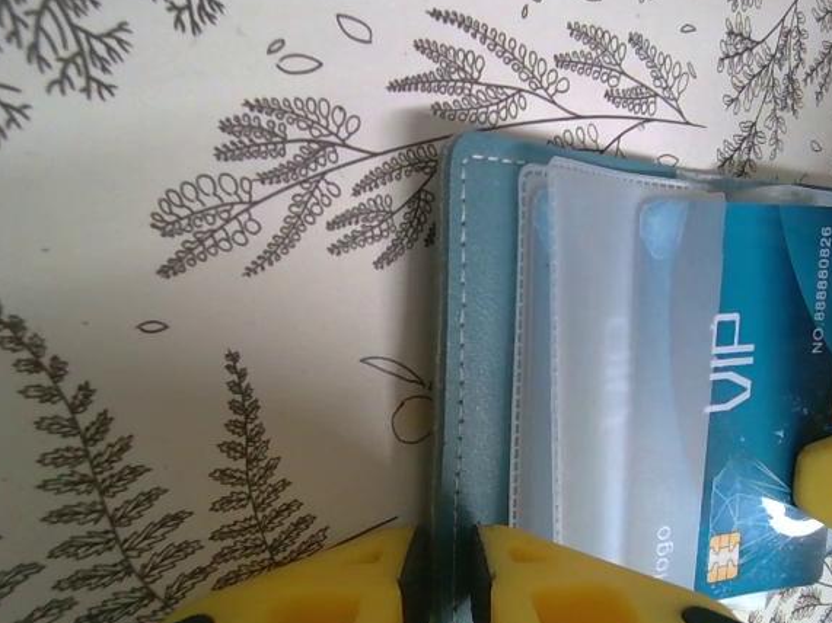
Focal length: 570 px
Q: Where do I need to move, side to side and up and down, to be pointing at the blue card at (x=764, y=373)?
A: Correction is 6.8 cm to the right and 1.4 cm up.
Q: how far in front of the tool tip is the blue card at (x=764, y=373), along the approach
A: Something like 3.6 cm.
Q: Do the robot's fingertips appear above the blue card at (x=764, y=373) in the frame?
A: No.
